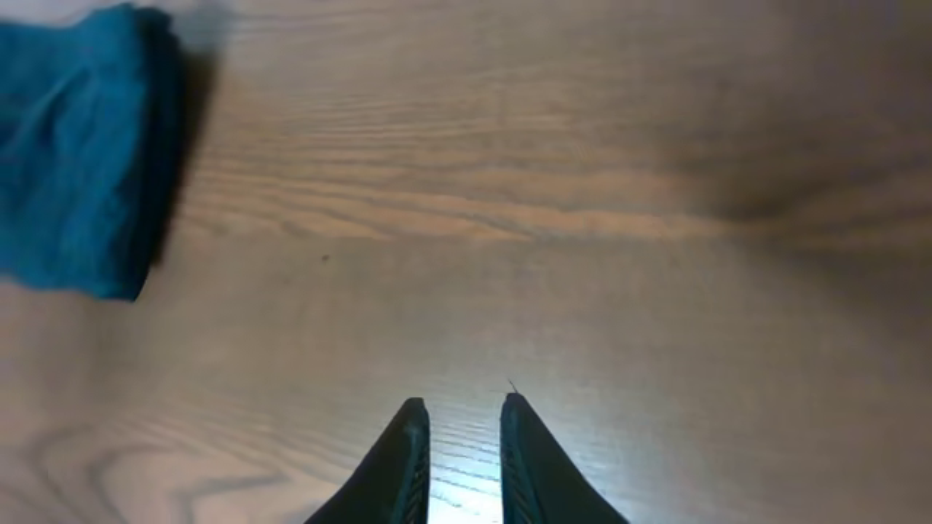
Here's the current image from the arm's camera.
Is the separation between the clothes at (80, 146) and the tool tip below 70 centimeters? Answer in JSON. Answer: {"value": true}
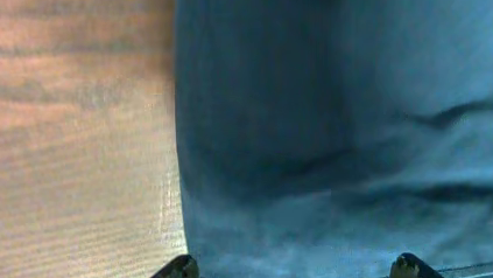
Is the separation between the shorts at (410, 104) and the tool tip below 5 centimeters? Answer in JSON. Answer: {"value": false}
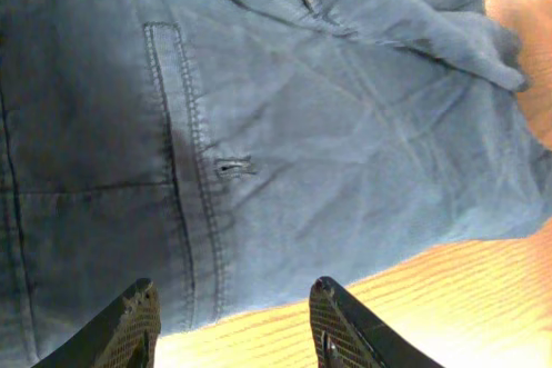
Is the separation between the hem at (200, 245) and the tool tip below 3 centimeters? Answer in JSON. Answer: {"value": false}
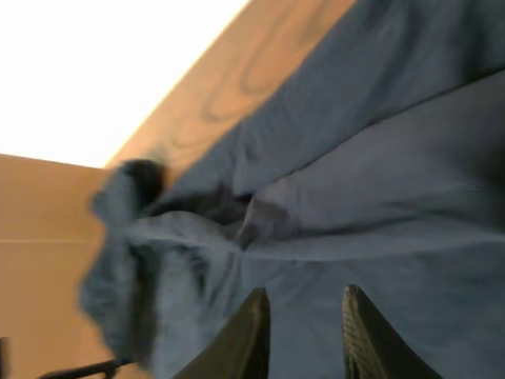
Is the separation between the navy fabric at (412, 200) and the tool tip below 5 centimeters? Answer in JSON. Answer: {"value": false}
